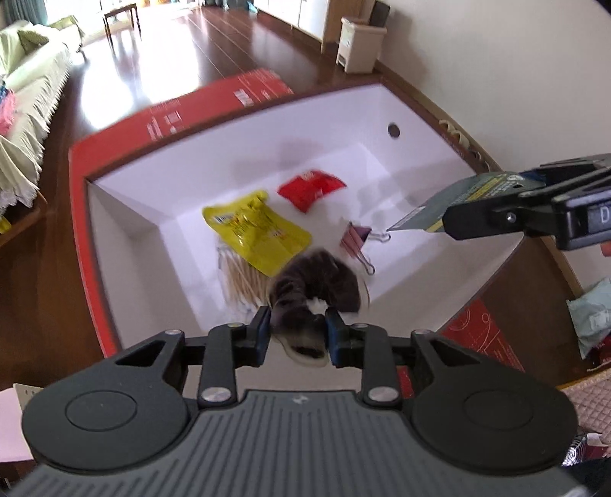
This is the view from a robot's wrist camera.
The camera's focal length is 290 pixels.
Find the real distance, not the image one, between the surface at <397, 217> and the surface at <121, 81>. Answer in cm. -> Somewhere around 227.5 cm.
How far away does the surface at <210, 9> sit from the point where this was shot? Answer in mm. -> 2509 mm, roughly.
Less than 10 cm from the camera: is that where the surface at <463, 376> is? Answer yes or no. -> yes
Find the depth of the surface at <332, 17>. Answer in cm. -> Its depth is about 160.1 cm.
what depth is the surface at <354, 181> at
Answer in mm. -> It's roughly 357 mm from the lens.
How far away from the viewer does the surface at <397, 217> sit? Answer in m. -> 0.337 m, roughly.
